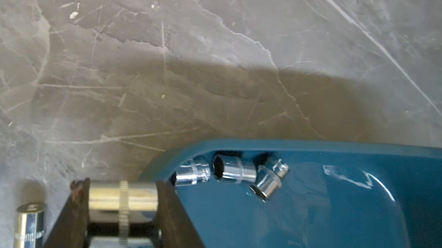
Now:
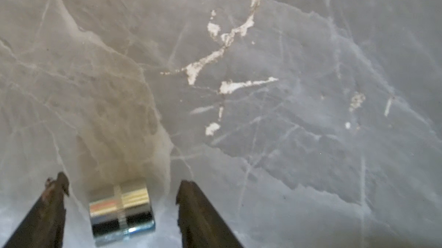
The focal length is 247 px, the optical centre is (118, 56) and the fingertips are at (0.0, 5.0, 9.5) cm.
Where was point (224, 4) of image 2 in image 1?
out of view
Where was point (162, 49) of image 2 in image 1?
out of view
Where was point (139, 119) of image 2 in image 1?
[28, 13]
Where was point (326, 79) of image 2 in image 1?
out of view
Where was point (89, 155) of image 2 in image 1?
out of view
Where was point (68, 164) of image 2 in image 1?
out of view
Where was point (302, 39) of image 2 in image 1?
out of view
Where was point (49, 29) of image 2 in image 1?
out of view
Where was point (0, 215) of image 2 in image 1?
out of view
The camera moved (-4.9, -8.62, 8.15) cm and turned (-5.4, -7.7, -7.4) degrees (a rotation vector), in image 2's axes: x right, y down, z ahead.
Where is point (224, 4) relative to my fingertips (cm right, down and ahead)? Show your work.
Same point in image 1: out of view, so can't triangulate
Depth ≈ 12.7 cm
Right of the camera ≈ 5.4 cm
Down from the camera ≈ -2.5 cm
From the fingertips = (right, down, depth) − fingertips = (5.4, -2.5, 12.7) − (0.0, 5.0, 9.5) = (5.4, -7.5, 3.2) cm
Between the fingers? no
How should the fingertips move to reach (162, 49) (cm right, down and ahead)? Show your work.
Same point in image 1: out of view, so can't triangulate
Depth ≈ 12.3 cm
Right of the camera = (x − centre x) × depth / focal length = (162 − 118) × 12.3 / 247 = 2.2 cm
Down from the camera = (y − centre y) × depth / focal length = (49 − 56) × 12.3 / 247 = -0.3 cm
From the fingertips = (right, down, depth) − fingertips = (2.2, -0.3, 12.3) − (0.0, 5.0, 9.5) = (2.2, -5.3, 2.8) cm
Between the fingers? no
